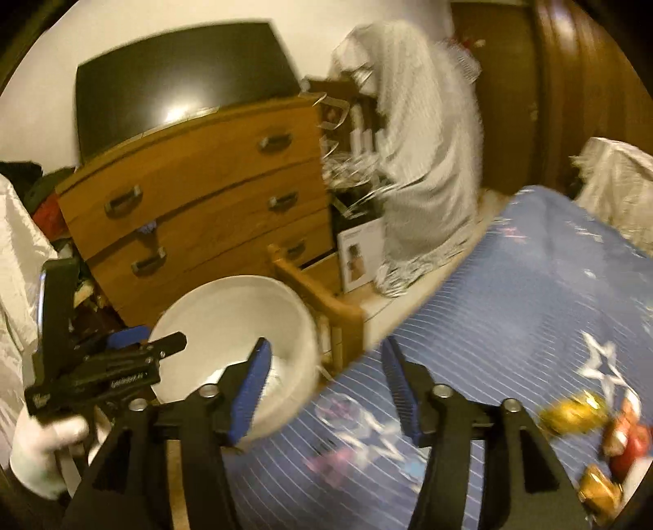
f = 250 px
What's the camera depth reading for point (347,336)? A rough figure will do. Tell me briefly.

Estimated at 12 inches.

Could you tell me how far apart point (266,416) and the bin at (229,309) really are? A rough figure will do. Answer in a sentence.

It's about 8 inches.

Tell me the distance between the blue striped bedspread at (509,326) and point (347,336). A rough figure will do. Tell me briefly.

approx 9 inches

